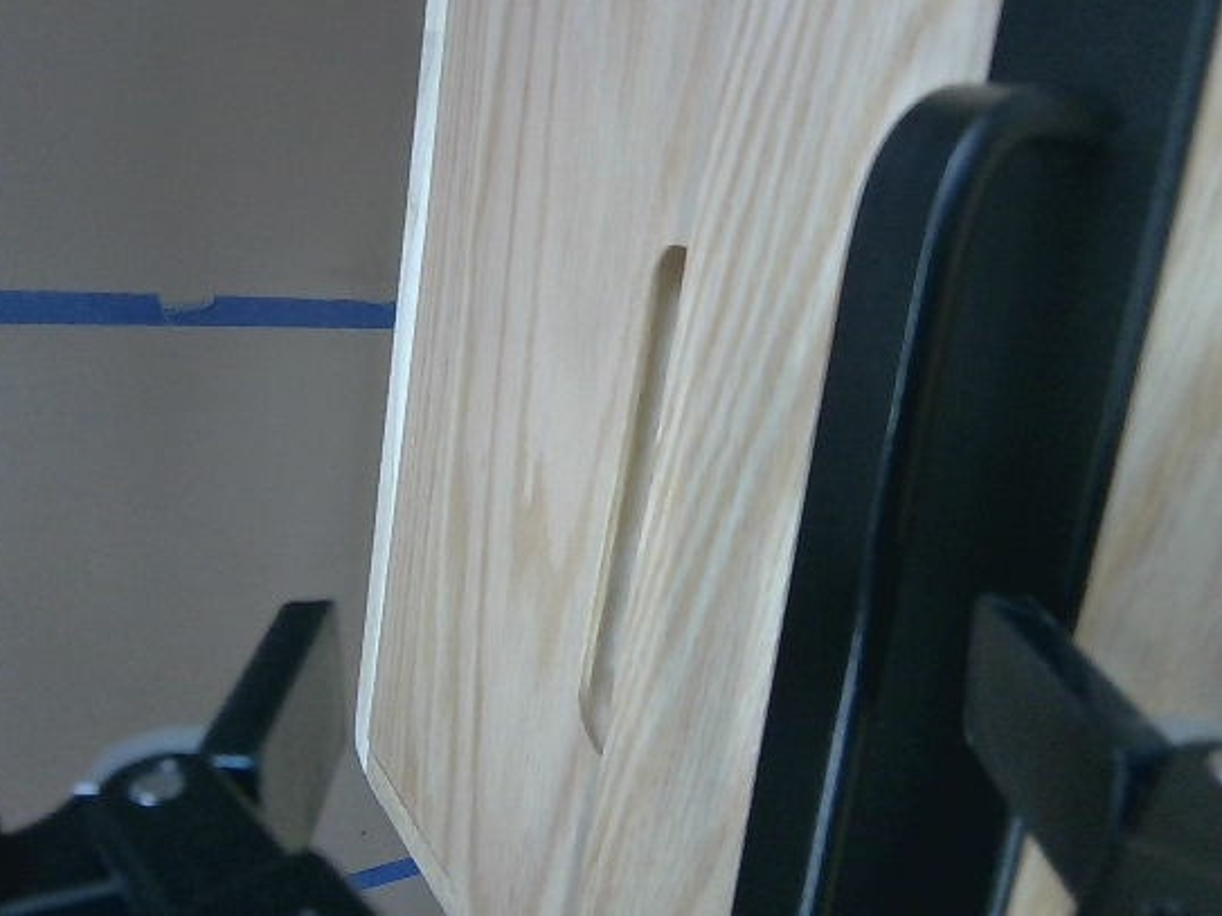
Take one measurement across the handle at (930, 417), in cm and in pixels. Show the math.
Actual size ~ 4.1 cm
Edge pixels: (825, 393), (1114, 461)
Apparent size = sqrt((1114 - 825)**2 + (461 - 393)**2) = 297 px
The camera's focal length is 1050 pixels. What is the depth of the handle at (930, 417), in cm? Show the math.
Depth = focal length * actual size / apparent size = 1050 * 4.1 / 297 = 14.5 cm
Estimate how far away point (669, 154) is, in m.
0.224
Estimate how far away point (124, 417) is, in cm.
32.7
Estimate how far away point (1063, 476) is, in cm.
14.5
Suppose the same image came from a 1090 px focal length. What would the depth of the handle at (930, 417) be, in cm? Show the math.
Depth = focal length * actual size / apparent size = 1090 * 4.1 / 297 = 15.0 cm
